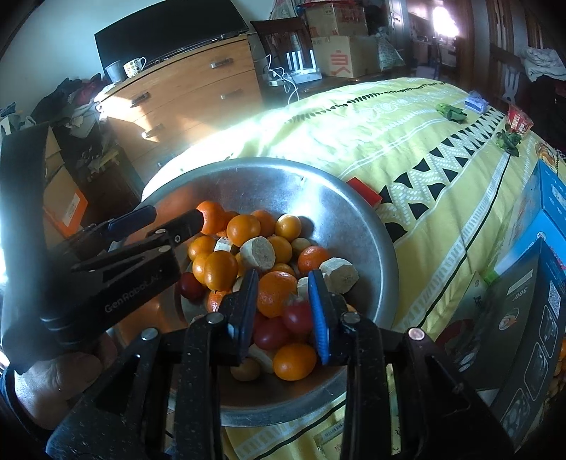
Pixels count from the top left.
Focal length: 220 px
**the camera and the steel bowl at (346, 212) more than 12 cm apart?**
Yep

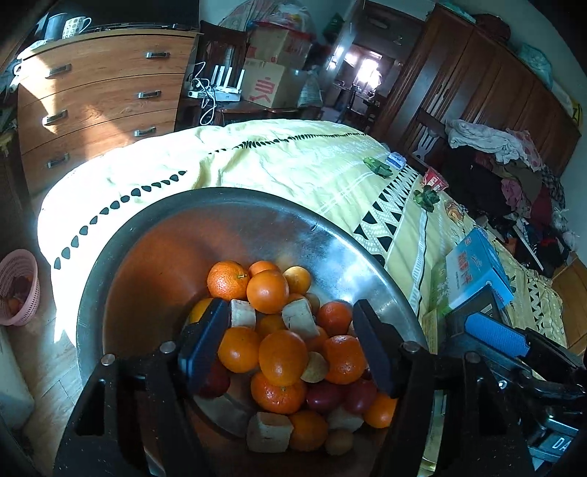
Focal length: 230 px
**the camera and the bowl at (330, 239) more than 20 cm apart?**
Yep

